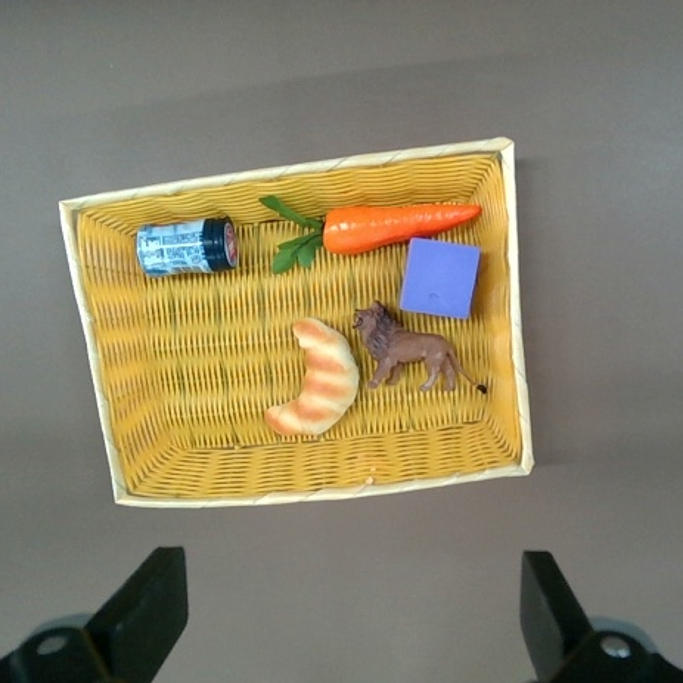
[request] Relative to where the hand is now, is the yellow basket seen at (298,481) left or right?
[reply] left
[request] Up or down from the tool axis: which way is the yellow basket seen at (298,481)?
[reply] down
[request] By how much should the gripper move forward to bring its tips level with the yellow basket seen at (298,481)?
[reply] 35.7 cm
